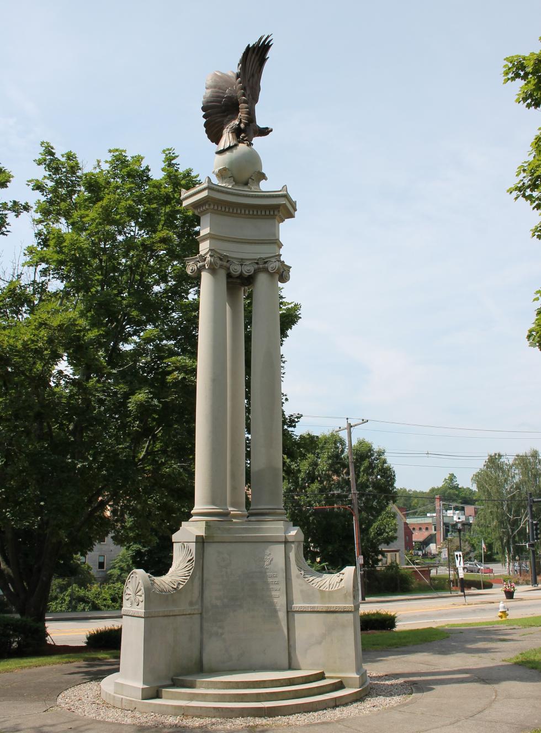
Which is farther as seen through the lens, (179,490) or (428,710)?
(179,490)

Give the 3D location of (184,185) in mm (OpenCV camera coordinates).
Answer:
(-2542, -5335, 19547)

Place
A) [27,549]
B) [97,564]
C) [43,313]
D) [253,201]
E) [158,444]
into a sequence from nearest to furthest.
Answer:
[253,201], [43,313], [158,444], [27,549], [97,564]

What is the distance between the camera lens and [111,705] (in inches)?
367

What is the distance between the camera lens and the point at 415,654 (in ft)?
46.5

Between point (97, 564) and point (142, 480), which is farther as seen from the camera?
point (97, 564)

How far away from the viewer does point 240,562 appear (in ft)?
35.9

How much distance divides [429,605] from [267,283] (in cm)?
3249

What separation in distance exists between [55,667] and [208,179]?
10.0 meters

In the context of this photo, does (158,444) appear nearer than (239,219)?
No

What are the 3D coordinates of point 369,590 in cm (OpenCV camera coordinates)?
(792, 1804, 5341)

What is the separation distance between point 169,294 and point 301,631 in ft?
36.0

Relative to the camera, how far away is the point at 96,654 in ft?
50.3

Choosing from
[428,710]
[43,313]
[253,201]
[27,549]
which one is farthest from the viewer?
[27,549]

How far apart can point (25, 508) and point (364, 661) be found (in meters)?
8.65

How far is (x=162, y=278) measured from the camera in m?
19.0

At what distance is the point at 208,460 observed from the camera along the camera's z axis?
37.2ft

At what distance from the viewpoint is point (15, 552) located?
1853 centimetres

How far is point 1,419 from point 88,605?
111 feet

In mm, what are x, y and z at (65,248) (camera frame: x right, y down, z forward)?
(-5503, -3162, 17828)

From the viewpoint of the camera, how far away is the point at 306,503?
49.0 metres

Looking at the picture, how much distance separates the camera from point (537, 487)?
247 ft

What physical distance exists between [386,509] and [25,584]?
35026 millimetres
